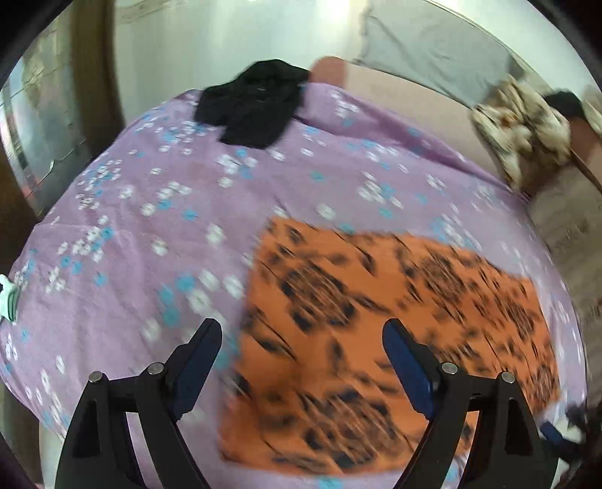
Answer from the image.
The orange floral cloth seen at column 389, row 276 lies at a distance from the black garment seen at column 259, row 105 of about 43.6 cm.
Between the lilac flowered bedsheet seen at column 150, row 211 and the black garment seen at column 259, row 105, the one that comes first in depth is the lilac flowered bedsheet.
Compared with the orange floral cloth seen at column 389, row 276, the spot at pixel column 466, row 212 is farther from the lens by 15.5 cm.
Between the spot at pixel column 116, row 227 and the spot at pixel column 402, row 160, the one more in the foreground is the spot at pixel column 116, row 227.
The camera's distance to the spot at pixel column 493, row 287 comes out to 25.6 cm.
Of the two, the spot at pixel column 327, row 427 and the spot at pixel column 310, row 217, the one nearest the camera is the spot at pixel column 327, row 427.
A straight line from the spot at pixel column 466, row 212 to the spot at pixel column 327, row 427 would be 47.5 cm long.
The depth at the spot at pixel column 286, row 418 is 13.5 cm.
